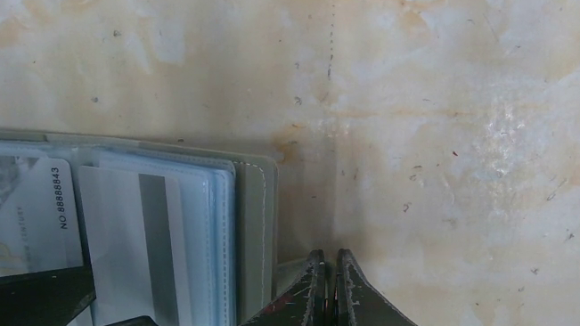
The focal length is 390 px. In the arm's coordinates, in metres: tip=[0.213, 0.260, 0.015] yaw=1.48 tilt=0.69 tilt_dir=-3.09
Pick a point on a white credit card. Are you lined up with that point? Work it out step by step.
White credit card: at (22, 224)
Where the gripper would land, going straight down: (334, 255)
Error right in the image ≈ -0.122 m
Error up in the image ≈ 0.012 m
Image right, in the arm's axes = (cos(yaw), sin(yaw)) = (cos(1.48), sin(1.48)) = (0.091, 0.996)
Image up, in the arm's axes = (-sin(yaw), cos(yaw)) = (-0.996, 0.091)
Move = error right × image right + error up × image up = -0.122 × (0.091, 0.996) + 0.012 × (-0.996, 0.091) = (-0.023, -0.120) m
New position = tip + move = (0.213, 0.260) + (-0.023, -0.120) = (0.190, 0.140) m
Length of the move = √((-0.023)² + (-0.120)²) = 0.122 m
Lined up (within 0.02 m)? 0.122 ≥ 0.02, so no
